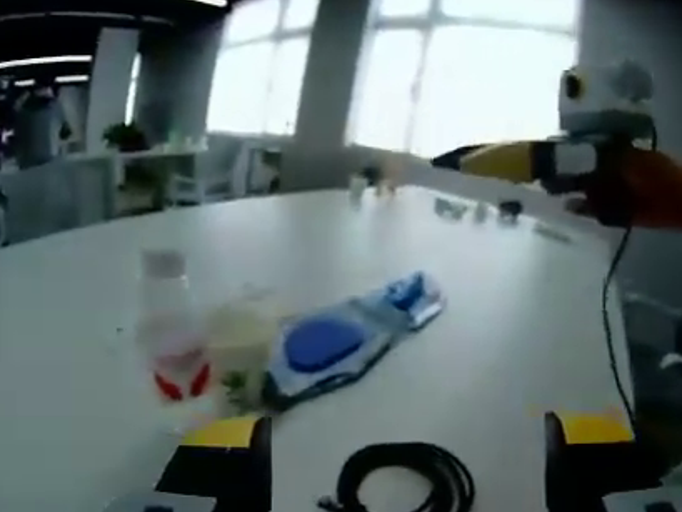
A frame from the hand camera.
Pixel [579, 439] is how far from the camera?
74 millimetres
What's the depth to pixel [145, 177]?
4655 millimetres
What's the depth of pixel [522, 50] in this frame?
1874 millimetres
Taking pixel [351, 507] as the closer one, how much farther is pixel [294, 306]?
325 millimetres
